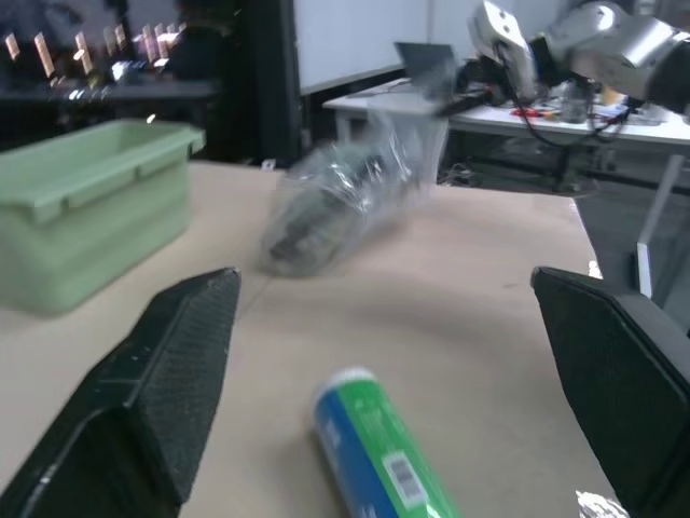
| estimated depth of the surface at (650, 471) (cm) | 6.3 |
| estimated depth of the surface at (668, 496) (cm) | 6.0 |
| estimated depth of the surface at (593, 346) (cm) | 7.7 |
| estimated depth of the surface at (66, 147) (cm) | 52.5 |
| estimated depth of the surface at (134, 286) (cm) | 48.7 |
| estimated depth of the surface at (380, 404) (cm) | 27.8 |
